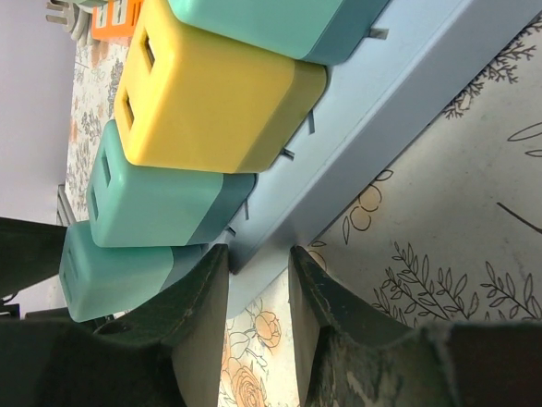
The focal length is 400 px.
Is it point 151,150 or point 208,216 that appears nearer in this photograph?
point 151,150

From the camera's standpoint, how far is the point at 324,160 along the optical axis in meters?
0.11

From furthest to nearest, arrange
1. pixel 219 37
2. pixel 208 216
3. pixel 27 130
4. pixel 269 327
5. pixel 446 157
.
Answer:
pixel 27 130
pixel 269 327
pixel 208 216
pixel 446 157
pixel 219 37

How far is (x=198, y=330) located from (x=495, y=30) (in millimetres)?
92

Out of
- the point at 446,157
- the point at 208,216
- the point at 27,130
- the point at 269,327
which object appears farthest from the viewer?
the point at 27,130

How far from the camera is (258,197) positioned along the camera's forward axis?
0.437ft

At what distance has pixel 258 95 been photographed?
0.10m

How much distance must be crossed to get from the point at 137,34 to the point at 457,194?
0.09m

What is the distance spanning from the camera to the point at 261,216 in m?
0.13

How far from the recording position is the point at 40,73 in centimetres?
55.4

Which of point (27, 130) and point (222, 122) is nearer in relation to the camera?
point (222, 122)

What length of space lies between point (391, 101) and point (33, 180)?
0.65 meters

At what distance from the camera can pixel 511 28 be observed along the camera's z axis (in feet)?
0.30

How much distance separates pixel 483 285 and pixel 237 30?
0.09 metres

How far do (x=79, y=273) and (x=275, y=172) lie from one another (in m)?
0.07

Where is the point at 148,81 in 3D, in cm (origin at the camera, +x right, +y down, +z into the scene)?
(-2.8, -2.8, 9.1)

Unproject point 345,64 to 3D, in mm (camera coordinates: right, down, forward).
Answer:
(19, -36, 103)

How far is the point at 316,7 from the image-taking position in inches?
3.28

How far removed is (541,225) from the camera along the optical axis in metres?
0.09

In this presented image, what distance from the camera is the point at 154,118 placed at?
0.306 ft

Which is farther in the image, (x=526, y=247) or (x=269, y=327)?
(x=269, y=327)

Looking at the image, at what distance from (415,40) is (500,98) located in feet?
0.10

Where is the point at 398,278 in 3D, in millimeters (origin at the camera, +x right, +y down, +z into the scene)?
(39, 23, 123)
